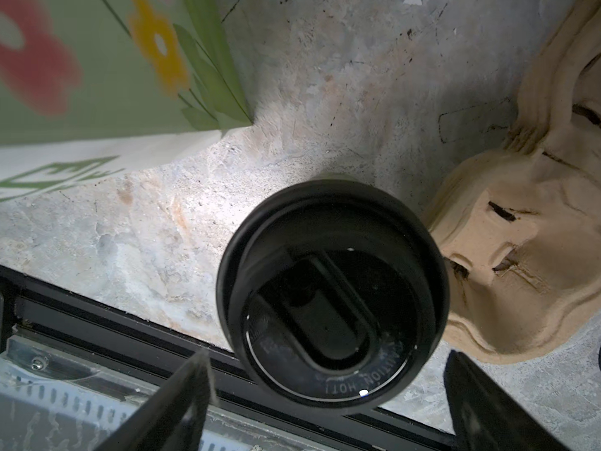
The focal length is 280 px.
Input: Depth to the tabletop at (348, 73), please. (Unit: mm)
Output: 185 millimeters
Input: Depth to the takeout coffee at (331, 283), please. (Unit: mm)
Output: 88 millimeters
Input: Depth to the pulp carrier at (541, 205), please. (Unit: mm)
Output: 152 millimeters
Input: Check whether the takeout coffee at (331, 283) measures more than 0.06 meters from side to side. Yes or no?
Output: Yes
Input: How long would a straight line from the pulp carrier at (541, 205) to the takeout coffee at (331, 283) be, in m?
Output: 0.134 meters
